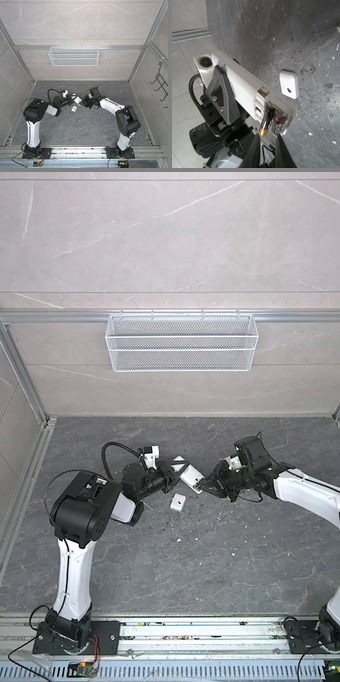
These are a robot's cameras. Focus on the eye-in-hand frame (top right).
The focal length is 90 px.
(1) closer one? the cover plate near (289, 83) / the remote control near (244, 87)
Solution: the remote control
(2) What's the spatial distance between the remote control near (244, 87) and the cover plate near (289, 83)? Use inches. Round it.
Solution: 5in
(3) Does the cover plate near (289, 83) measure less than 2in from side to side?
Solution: yes
